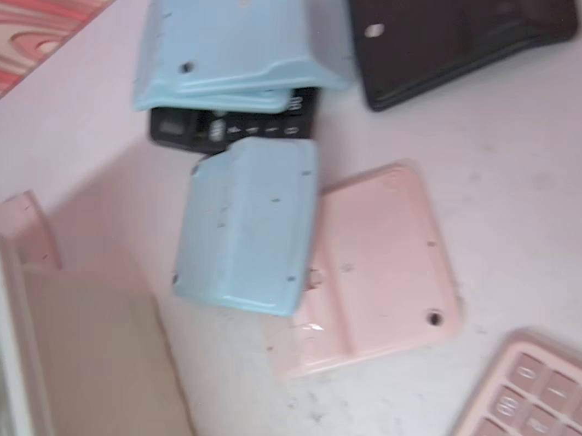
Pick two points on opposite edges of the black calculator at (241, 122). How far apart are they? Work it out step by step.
Real span ~ 15.1 cm
Opposite edges: (149, 135), (314, 113)
Span in pixels = sqrt((314 - 149)**2 + (135 - 113)**2) = 166 px
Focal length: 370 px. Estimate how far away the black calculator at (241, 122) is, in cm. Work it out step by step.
Depth = focal length * real span / span in pixels = 370 * 15.1 / 166 = 33.7 cm
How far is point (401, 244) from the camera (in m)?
0.262
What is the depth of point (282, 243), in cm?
26.2
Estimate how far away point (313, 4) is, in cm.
28.3
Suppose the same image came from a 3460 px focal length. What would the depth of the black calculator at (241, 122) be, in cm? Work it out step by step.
Depth = focal length * real span / span in pixels = 3460 * 15.1 / 166 = 314.7 cm
